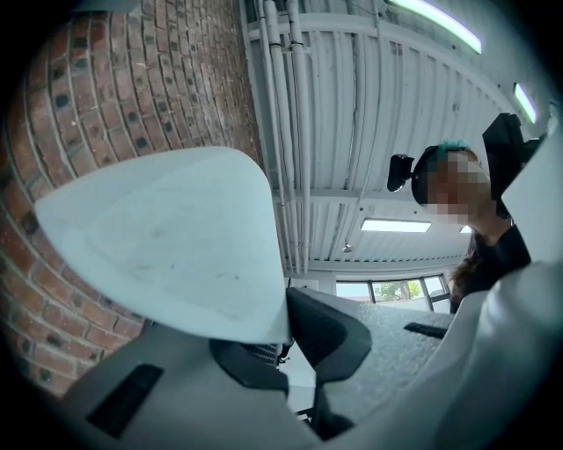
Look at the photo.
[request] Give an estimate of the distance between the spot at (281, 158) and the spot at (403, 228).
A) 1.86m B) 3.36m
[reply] A
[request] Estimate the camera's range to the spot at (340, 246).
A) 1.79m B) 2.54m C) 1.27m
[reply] B
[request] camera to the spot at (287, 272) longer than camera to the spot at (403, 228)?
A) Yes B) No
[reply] A
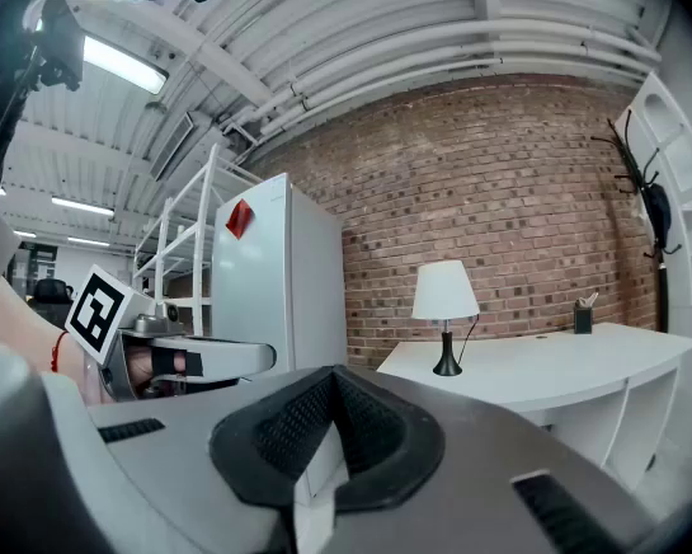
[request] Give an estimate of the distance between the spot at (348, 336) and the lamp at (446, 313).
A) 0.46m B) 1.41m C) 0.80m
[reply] C
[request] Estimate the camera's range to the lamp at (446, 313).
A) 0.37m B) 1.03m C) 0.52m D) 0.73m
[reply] C
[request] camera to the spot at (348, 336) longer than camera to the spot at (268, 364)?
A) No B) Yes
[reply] B
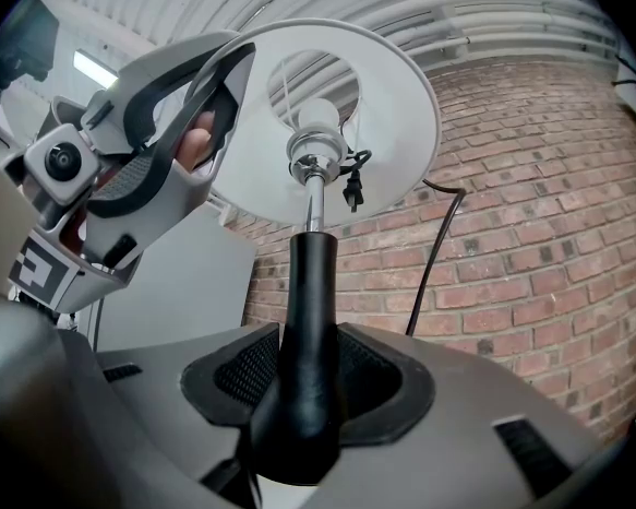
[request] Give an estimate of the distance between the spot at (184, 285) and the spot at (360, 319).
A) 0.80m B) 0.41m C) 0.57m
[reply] C
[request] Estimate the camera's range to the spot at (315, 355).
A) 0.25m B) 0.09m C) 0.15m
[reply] B
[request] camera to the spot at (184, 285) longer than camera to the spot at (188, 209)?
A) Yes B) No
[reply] A
